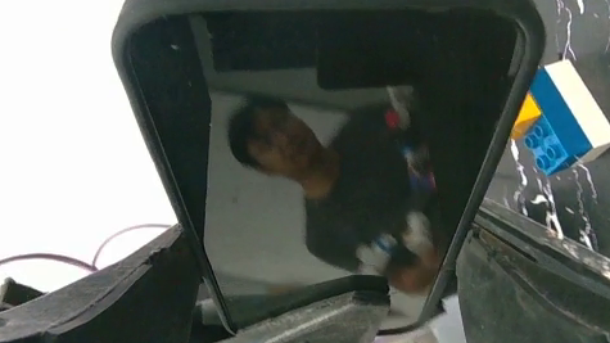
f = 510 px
Q1. my fingertips and the black phone at pixel x=328, y=109, less than 3 centimeters apart?
A1. no

